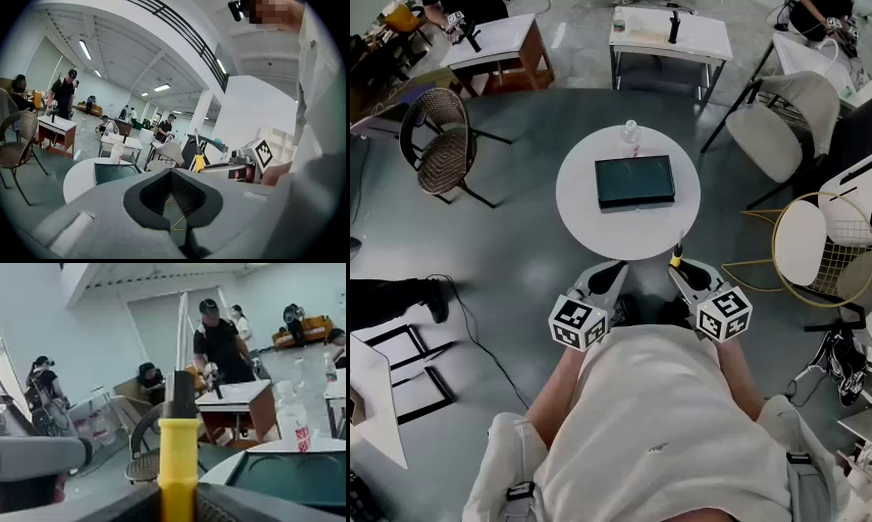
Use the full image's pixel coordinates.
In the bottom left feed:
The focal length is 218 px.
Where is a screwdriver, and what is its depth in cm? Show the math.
Pixel: (176, 474)
Edges: (160, 486), (195, 487)
Size in pixels = sqrt((195 - 160)^2 + (487 - 486)^2) = 35 px
True size: about 1.7 cm
Distance = focal length * true size / size in pixels = 218 * 1.7 / 35 = 10.6 cm
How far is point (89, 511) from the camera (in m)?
0.071
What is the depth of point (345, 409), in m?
1.432
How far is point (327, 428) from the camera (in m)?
2.056
